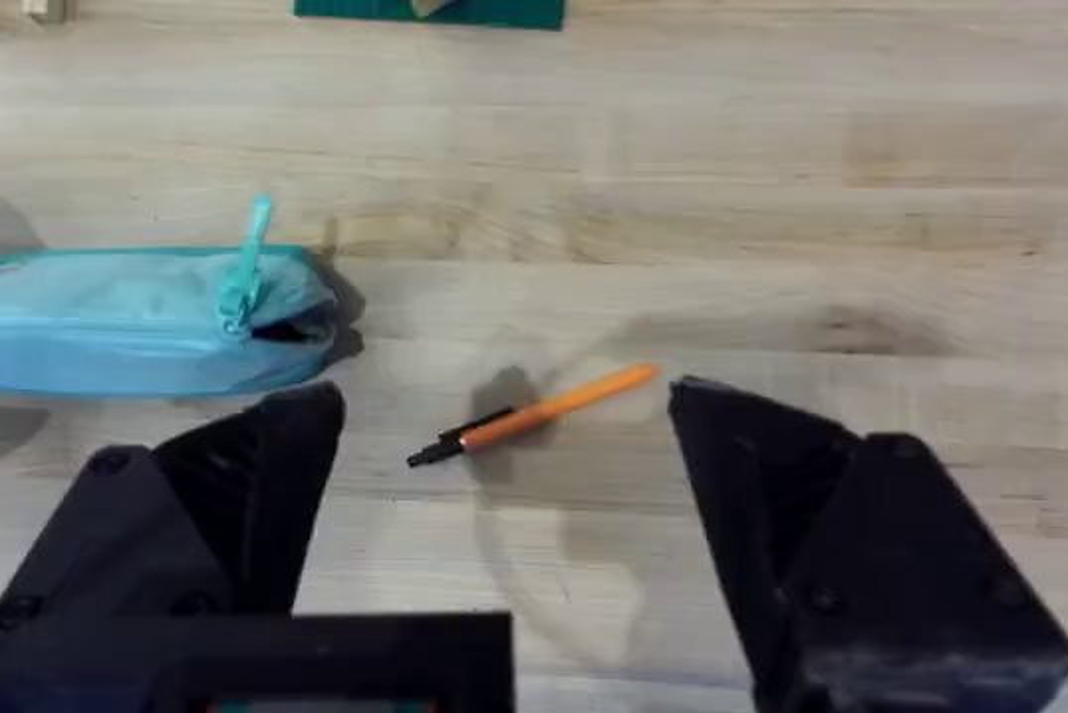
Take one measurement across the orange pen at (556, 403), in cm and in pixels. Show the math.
Physical size ~ 14.5 cm
Edges: (407, 461), (654, 367)
Size in pixels = sqrt((654 - 407)**2 + (461 - 367)**2) = 264 px
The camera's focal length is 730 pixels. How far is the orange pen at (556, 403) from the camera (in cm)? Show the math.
Distance from the camera = focal length * physical size / size in pixels = 730 * 14.5 / 264 = 40.1 cm
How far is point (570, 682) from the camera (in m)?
0.39
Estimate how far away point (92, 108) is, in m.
0.45
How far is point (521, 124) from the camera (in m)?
0.42
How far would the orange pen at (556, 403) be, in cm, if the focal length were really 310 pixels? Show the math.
Distance from the camera = focal length * physical size / size in pixels = 310 * 14.5 / 264 = 17.0 cm
